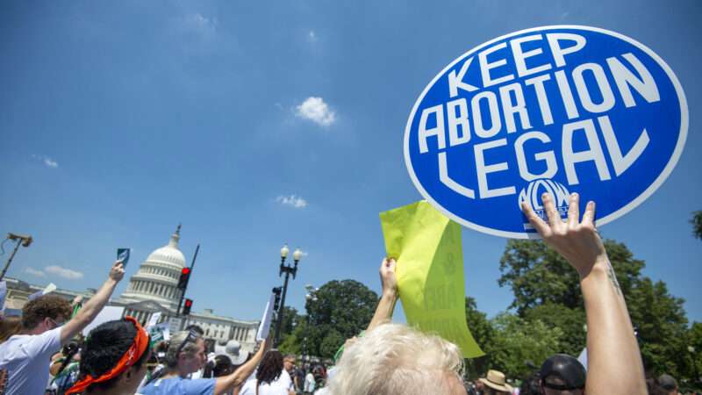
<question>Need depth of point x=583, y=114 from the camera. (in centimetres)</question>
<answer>About 144.8 cm.</answer>
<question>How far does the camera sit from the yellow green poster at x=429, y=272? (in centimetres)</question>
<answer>It's roughly 153.8 cm from the lens.</answer>
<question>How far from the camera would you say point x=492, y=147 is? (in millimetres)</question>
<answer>1493 mm.</answer>
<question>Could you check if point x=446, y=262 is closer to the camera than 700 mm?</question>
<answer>No.</answer>
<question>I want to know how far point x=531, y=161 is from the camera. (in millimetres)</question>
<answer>Estimated at 1454 mm.</answer>
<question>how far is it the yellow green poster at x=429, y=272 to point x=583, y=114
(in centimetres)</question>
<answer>About 79.6 cm.</answer>
